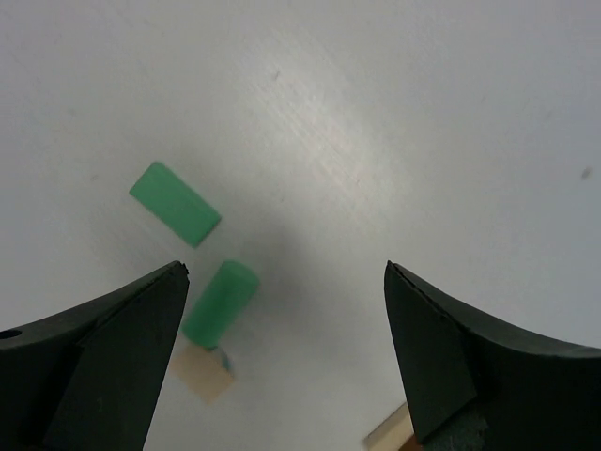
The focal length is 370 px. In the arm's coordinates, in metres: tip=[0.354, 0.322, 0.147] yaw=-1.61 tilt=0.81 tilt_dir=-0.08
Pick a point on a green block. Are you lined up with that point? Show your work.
Green block: at (160, 190)
Where the gripper would land, going straight down: (285, 238)
Error right in the picture ≈ -0.089 m
Error up in the picture ≈ 0.037 m
Picture right, in the arm's axes = (cos(yaw), sin(yaw)) = (cos(-1.61), sin(-1.61)) = (-0.039, -0.999)
Picture up, in the arm's axes = (-sin(yaw), cos(yaw)) = (0.999, -0.039)
Move = error right × picture right + error up × picture up = -0.089 × (-0.039, -0.999) + 0.037 × (0.999, -0.039) = (0.040, 0.087) m
Goal = tip + move = (0.354, 0.322) + (0.040, 0.087) = (0.394, 0.409) m
Distance to move = √(0.040² + 0.087²) = 0.096 m
Lined up (within 0.02 m)? 0.096 ≥ 0.02, so no
